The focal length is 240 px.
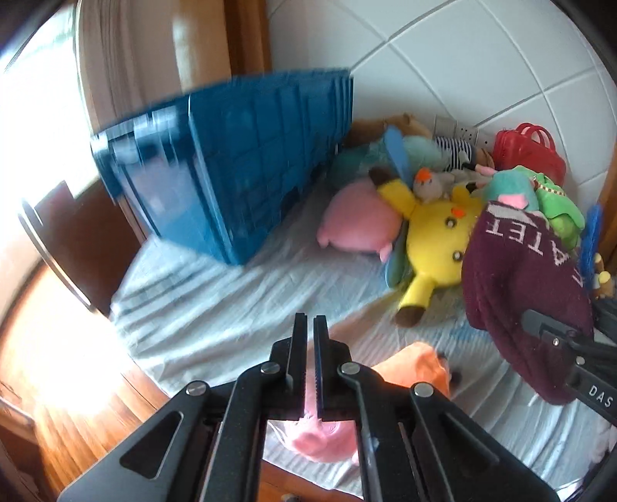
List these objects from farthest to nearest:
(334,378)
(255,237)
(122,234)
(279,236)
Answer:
(122,234)
(279,236)
(255,237)
(334,378)

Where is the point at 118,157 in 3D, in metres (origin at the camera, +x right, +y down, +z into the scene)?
(-0.337, -0.185, 0.289)

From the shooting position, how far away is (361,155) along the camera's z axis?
1.497ft

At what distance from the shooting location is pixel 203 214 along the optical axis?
326 mm

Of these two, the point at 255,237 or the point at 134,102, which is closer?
the point at 255,237

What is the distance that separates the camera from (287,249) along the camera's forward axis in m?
0.451

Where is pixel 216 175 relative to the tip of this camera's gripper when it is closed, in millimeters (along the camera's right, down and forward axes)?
(-102, -132, 110)

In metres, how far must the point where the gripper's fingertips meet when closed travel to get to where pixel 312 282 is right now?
0.264

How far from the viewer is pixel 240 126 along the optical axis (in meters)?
0.238

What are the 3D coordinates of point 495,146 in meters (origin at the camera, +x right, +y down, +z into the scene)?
(0.641, -0.393, 0.548)

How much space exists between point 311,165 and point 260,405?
0.438 meters

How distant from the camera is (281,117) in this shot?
0.976 ft

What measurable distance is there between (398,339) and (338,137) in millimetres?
481

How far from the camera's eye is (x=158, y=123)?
19.9 centimetres

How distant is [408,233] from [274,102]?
0.284 meters

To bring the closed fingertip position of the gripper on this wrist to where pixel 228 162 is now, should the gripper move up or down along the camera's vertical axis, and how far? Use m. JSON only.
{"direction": "up", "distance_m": 0.149}

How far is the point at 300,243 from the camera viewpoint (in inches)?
18.12

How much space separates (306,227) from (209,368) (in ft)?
1.079

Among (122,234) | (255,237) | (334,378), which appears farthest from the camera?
(122,234)

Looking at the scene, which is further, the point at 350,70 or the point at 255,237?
the point at 350,70

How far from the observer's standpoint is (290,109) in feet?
1.015

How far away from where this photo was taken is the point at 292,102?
0.308 meters

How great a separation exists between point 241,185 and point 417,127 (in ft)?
1.915

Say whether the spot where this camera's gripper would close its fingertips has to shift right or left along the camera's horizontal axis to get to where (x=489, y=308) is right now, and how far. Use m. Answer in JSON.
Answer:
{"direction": "right", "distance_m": 0.129}

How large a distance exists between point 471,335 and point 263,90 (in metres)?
0.466

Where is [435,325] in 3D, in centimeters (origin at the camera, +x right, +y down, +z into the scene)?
(19.7, 9.8, 32.0)

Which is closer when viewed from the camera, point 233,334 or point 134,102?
point 233,334
